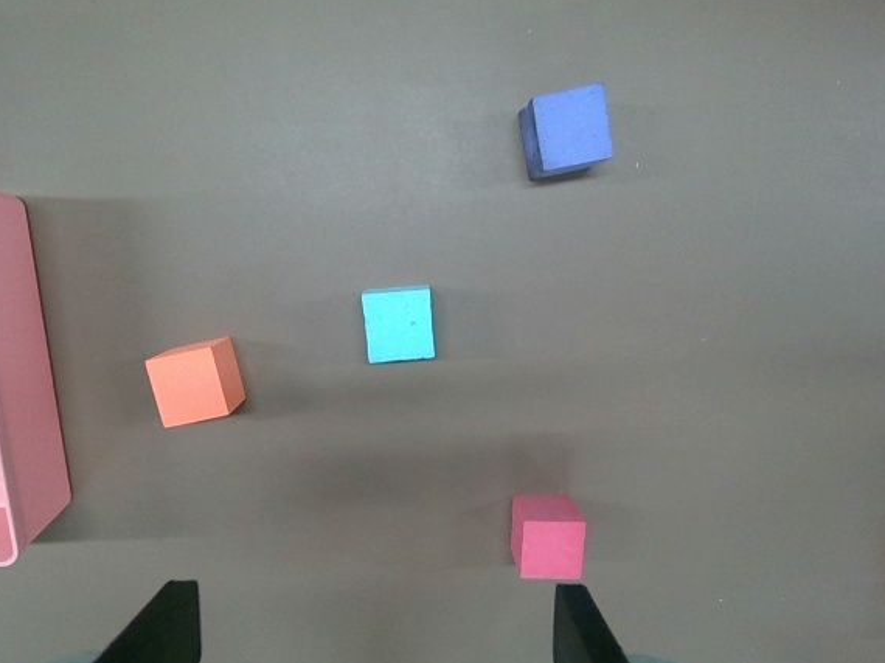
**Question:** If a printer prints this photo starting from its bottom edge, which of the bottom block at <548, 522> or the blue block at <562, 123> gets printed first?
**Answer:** The bottom block

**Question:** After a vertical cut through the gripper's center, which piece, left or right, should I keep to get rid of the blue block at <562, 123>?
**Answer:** Left

